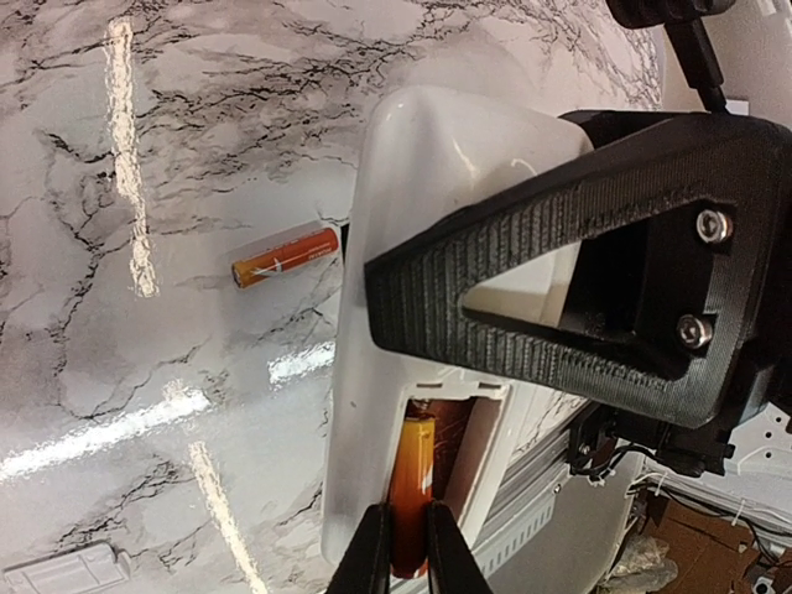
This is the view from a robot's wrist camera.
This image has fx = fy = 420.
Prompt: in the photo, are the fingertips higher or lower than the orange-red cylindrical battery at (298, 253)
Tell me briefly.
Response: The fingertips are lower in the photo.

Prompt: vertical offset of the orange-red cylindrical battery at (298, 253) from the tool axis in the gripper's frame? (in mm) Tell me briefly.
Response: Shift 42 mm up.

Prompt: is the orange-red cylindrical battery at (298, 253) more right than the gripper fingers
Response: nope

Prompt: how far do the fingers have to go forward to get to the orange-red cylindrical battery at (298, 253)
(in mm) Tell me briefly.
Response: Approximately 86 mm.

